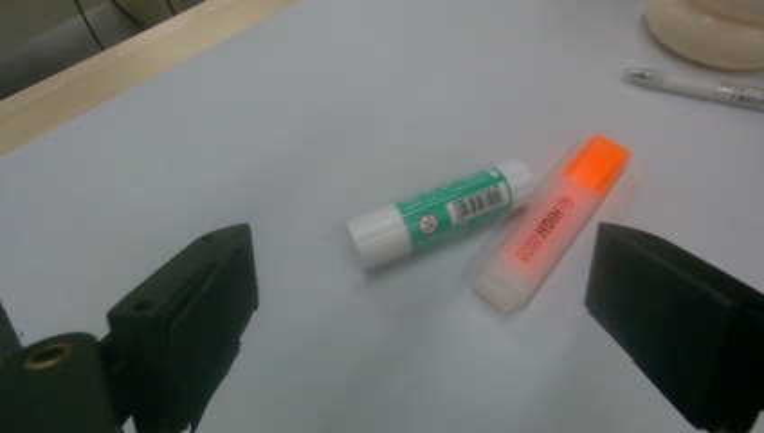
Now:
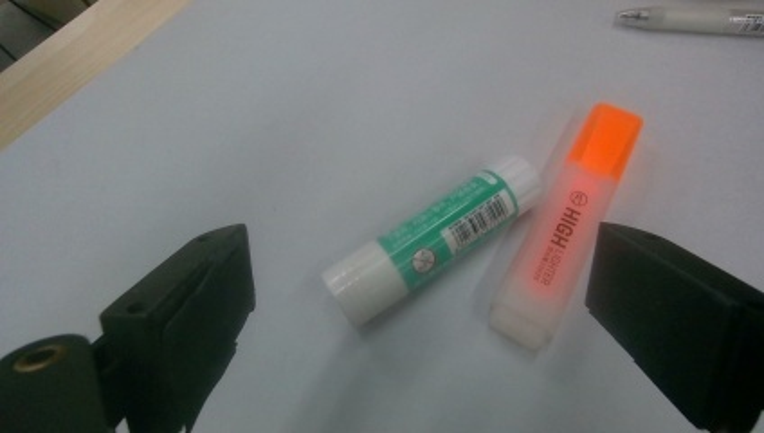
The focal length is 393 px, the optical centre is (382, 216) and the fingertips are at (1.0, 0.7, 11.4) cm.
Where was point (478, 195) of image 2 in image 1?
[481, 183]
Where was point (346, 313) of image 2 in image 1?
[359, 256]
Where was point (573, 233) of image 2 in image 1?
[555, 227]
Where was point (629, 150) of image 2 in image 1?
[615, 174]
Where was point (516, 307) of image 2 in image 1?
[496, 274]
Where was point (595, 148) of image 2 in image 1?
[585, 168]
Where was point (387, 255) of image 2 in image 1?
[400, 216]
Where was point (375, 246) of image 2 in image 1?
[393, 207]
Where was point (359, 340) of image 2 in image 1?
[365, 282]
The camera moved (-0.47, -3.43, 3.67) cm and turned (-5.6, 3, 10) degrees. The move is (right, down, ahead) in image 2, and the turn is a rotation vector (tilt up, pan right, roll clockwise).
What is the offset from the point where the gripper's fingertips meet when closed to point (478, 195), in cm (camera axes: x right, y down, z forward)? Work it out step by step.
Same point in image 1: (481, 183)
Lens distortion: small
Without the rotation = (481, 183) rotated by (5.6, -3, -10) degrees = (450, 130)
Shift in y = 130 − 195 = -65 px
Pixels from centre = 130 − 216 = -86 px
Depth = (focal length × move down − pixels from centre × move ahead) / shift = (393 × (-3.43) − (-86) × 3.67) / (-65) = (-1347.99 − (-315.62)) / (-65) = -1032.37 / (-65) = 15.9 cm
Right of the camera = (x − centre x) × depth / focal length = (478 − 382) × 15.9 / 393 = 3.9 cm
Down from the camera = (y − centre y) × depth / focal length = (195 − 216) × 15.9 / 393 = -0.8 cm
From the fingertips = (right, down, depth) − fingertips = (3.9, -0.8, 15.9) − (1.0, 0.7, 11.4) = (2.9, -1.5, 4.5) cm
Is that point where the fingertips would close? no
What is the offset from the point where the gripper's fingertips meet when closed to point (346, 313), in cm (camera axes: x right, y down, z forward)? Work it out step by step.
Same point in image 1: (359, 256)
Lens distortion: small
Without the rotation = (359, 256) rotated by (5.6, -3, -10) degrees = (343, 223)
Shift in y = 223 − 313 = -90 px
Pixels from centre = 223 − 216 = 7 px
Depth = (focal length × move down − pixels from centre × move ahead) / shift = (393 × (-3.43) − 7 × 3.67) / (-90) = (-1347.99 − 25.69) / (-90) = -1373.68 / (-90) = 15.3 cm
Right of the camera = (x − centre x) × depth / focal length = (346 − 382) × 15.3 / 393 = -1.4 cm
Down from the camera = (y − centre y) × depth / focal length = (313 − 216) × 15.3 / 393 = 3.8 cm
From the fingertips = (right, down, depth) − fingertips = (-1.4, 3.8, 15.3) − (1.0, 0.7, 11.4) = (-2.4, 3.1, 3.9) cm
Is that point where the fingertips would close? no
